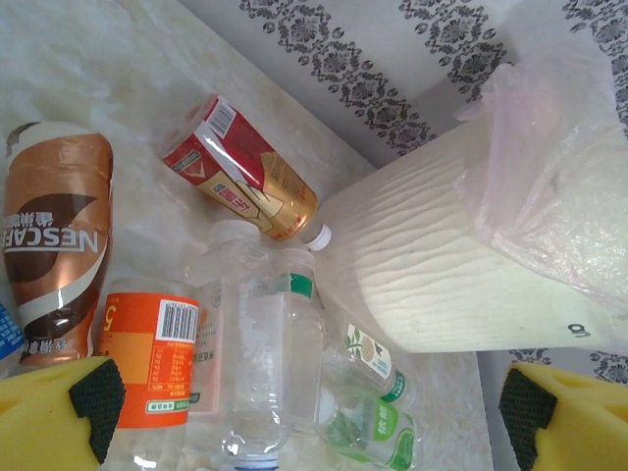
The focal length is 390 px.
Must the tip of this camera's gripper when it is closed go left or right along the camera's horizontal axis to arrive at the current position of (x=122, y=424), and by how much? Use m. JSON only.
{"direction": "left", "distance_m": 0.103}

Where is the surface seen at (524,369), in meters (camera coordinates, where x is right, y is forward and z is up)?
(0.048, 0.085, -0.029)

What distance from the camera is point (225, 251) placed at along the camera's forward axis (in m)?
0.272

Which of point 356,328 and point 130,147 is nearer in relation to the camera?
point 130,147

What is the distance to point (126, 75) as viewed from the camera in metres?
0.336

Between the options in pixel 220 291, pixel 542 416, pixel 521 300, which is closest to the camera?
pixel 542 416

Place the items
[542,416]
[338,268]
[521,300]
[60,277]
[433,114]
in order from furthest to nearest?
[433,114], [338,268], [521,300], [60,277], [542,416]

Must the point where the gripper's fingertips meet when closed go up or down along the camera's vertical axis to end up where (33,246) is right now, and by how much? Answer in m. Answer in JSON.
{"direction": "up", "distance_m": 0.030}

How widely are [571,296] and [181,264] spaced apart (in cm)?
30.5

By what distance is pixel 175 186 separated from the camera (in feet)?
1.119

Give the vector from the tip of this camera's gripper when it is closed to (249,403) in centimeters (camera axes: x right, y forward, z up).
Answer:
(-3.7, 15.1, -7.1)

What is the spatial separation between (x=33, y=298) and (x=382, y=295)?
0.939ft

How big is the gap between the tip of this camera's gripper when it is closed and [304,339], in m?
0.242

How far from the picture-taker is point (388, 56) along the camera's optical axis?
0.482 metres

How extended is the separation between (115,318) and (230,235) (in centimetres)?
10.1

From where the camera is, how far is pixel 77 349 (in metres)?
0.216

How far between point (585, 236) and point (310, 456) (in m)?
0.297

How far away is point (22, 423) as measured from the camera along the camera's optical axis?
64mm

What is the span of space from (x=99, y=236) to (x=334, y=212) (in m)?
0.277

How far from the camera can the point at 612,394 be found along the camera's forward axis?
0.072 metres

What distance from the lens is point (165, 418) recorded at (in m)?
0.221

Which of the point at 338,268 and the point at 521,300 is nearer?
the point at 521,300

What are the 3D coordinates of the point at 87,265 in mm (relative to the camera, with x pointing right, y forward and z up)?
(-126, 219, -15)

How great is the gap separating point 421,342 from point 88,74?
1.290 feet

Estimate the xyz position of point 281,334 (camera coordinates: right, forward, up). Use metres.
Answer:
(-0.019, 0.277, -0.068)

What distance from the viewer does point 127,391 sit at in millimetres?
216

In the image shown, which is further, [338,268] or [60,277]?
[338,268]
